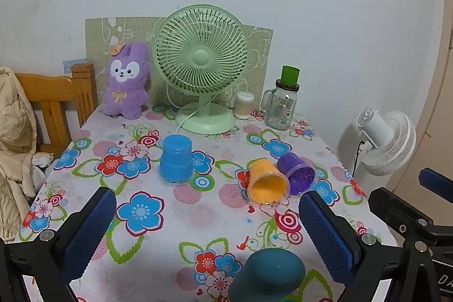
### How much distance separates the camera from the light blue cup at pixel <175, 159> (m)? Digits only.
0.391

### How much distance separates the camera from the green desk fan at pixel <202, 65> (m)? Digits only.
0.463

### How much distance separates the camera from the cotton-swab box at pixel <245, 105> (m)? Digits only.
0.671

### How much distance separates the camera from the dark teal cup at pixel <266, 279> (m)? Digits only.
0.163

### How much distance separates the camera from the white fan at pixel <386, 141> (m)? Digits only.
0.642

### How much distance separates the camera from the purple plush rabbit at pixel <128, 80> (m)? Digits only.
0.585

